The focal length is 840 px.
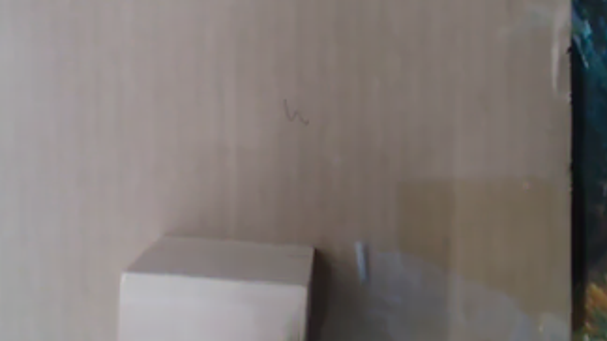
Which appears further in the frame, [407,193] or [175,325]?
[407,193]

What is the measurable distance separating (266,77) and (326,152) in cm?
3.7

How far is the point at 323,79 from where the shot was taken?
0.319 m

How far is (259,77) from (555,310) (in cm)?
14.3

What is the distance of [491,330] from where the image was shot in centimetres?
32.8

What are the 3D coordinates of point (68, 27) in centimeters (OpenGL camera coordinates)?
(-9.0, 5.5, -32.1)

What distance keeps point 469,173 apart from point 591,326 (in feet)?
0.253

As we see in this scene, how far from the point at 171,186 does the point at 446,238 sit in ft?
0.352

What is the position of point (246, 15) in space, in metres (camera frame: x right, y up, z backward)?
(-0.022, 0.059, -0.317)

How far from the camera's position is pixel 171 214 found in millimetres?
327

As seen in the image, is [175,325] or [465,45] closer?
[175,325]

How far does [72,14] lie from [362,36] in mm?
111

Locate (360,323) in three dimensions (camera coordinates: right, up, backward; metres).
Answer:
(0.022, -0.059, -0.329)

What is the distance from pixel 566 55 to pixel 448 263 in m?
0.089

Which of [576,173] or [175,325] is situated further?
[576,173]

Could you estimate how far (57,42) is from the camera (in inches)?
12.65

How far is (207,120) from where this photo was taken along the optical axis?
0.322 m

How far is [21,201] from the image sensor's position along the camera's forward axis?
12.92 inches

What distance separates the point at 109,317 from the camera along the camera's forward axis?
1.089ft

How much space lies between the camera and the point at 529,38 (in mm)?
314

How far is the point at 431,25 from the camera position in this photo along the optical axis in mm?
315
